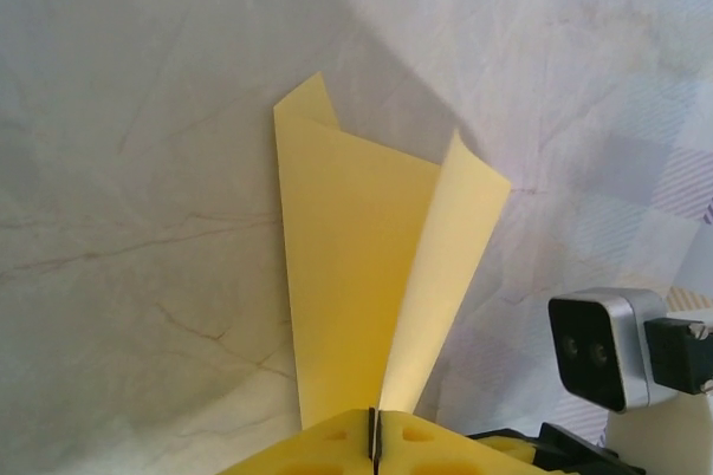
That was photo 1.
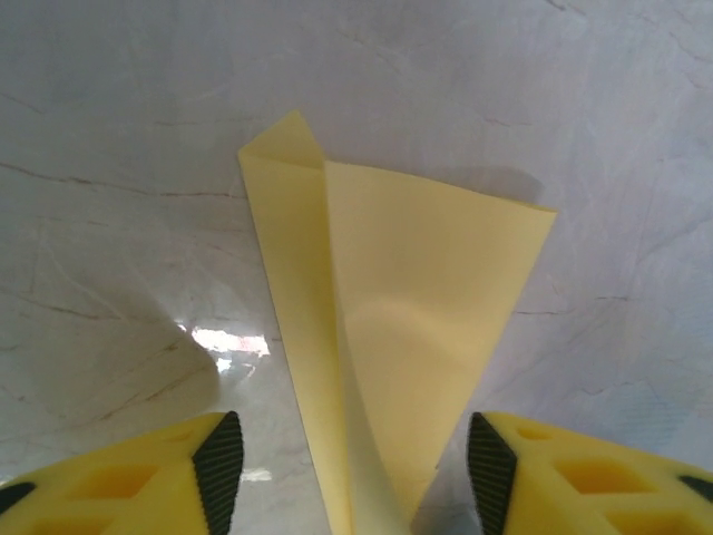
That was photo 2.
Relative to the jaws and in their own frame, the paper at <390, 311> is 0.9 centimeters to the right, 1.4 centimeters up and 2.7 centimeters forward.
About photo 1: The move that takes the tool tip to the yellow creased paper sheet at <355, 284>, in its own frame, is 0.5 centimeters to the left, 1.7 centimeters up and 3.3 centimeters forward.
